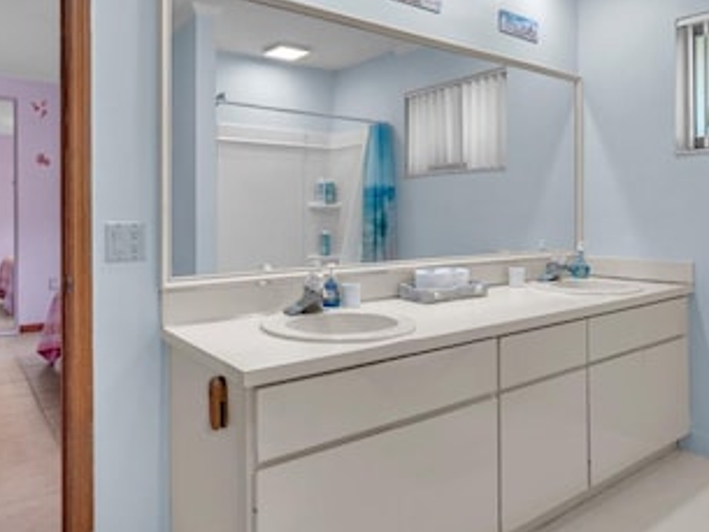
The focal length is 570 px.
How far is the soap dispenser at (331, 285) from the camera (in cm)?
202.1
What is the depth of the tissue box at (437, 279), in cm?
230.7
